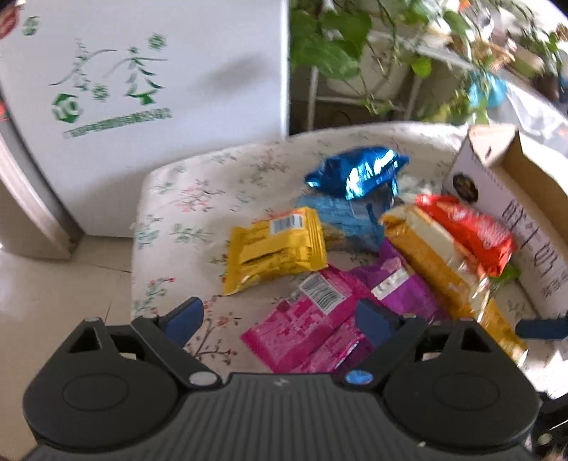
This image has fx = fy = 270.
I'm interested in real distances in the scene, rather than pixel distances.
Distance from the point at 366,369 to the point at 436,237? About 0.151 meters.
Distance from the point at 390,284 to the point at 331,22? About 0.301 meters.
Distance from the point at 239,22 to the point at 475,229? About 0.312 meters.
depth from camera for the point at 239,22 About 0.214 meters.
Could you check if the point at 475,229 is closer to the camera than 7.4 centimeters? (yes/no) No.
